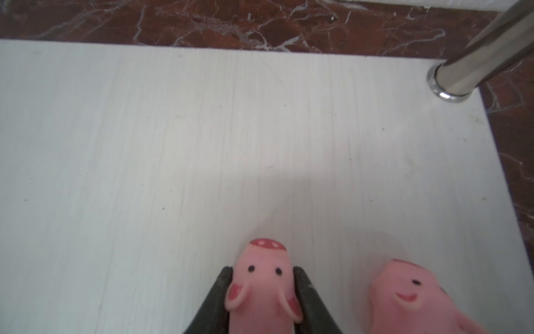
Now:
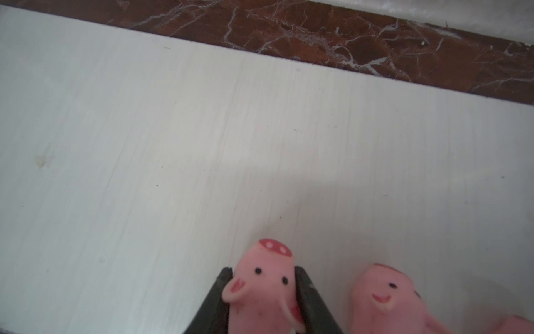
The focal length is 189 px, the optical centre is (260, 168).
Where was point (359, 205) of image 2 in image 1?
[244, 181]
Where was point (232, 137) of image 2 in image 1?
[109, 134]
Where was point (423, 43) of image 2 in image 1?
[332, 18]
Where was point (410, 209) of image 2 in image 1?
[295, 175]
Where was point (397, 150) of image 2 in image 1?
[281, 120]
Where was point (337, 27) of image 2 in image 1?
[249, 14]
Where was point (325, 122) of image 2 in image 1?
[208, 103]
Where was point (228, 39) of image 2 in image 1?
[138, 40]
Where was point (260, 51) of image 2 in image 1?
[172, 47]
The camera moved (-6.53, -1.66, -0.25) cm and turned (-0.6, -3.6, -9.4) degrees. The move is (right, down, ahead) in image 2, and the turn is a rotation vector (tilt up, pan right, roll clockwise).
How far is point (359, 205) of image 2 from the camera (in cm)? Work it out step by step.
Same point in image 1: (244, 181)
Lens distortion: small
Without the rotation = (244, 181) rotated by (0.6, 3.6, 9.4) degrees = (254, 177)
Shift in x = 254 - 359 = -105 px
Pixels from centre = 254 - 260 = -6 px
Depth = (focal length · move right - pixels from centre · move ahead) / shift = (189 · (-6.53) - (-6) · (-0.25)) / (-105) = (-1234.17 - 1.5) / (-105) = -1235.67 / (-105) = 11.8 cm
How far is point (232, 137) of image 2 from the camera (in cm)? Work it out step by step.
Same point in image 1: (109, 134)
Lens distortion: small
Without the rotation = (109, 134) rotated by (0.6, 3.6, 9.4) degrees = (134, 111)
Shift in x = 134 - 232 = -98 px
Pixels from centre = 134 - 260 = -126 px
Depth = (focal length · move right - pixels from centre · move ahead) / shift = (189 · (-6.53) - (-126) · (-0.25)) / (-98) = (-1234.17 - 31.5) / (-98) = -1265.67 / (-98) = 12.9 cm
